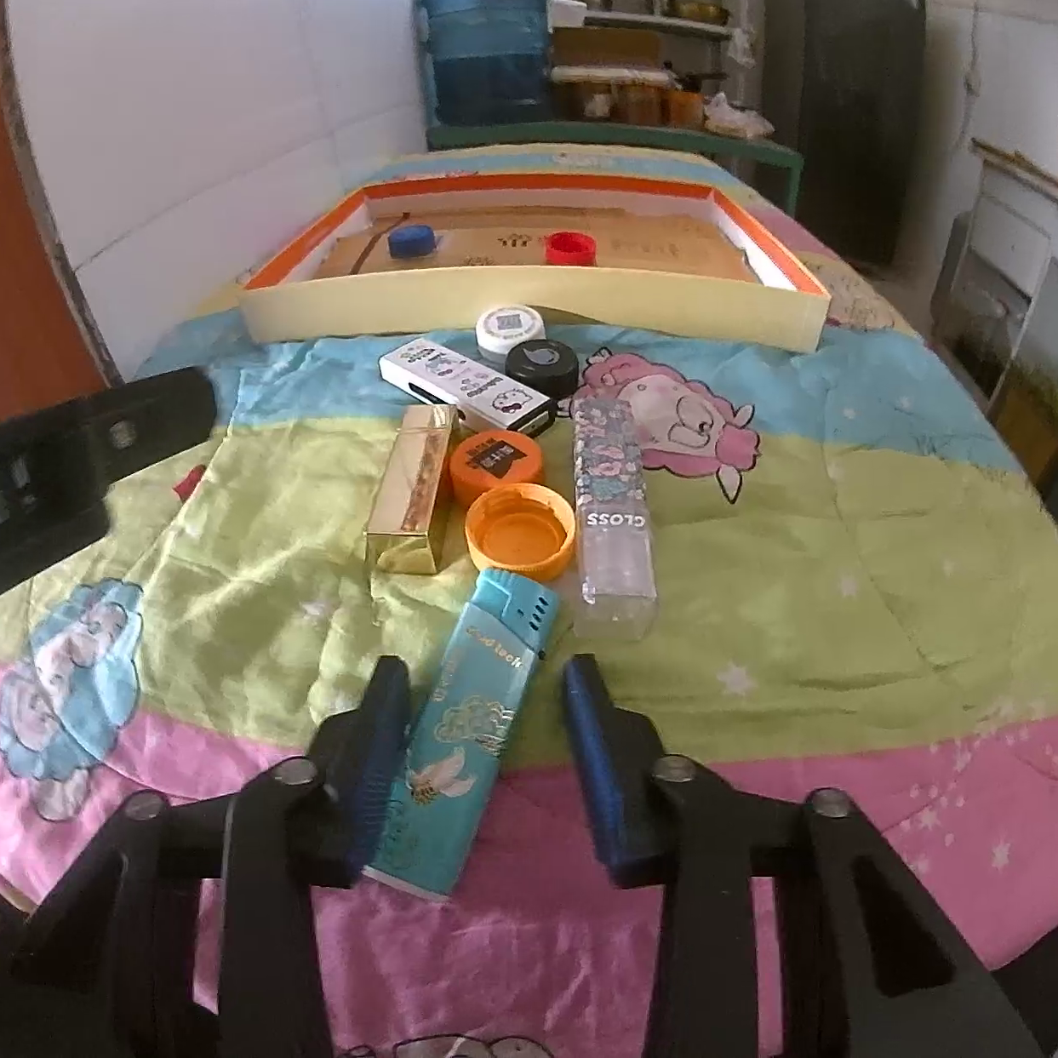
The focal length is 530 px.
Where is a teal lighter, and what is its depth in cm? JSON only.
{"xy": [474, 717], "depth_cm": 11.3}
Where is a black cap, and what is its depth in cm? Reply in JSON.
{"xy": [541, 363], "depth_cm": 19.9}
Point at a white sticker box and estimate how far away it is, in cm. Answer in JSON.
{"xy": [466, 389], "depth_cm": 19.2}
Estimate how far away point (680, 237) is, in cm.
31.5
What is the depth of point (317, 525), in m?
0.17
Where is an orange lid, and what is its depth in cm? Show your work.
Pixel: (495, 460)
Edge pixels: (450, 479), (539, 445)
Span in the image = √((539 − 450)² + (479 − 445)²) = 95 px
True span ≈ 3.1 cm
Distance from the camera = focal length × true span ÷ span in the image = 530 × 3.1 ÷ 95 = 17.3 cm
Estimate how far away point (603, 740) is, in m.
0.09
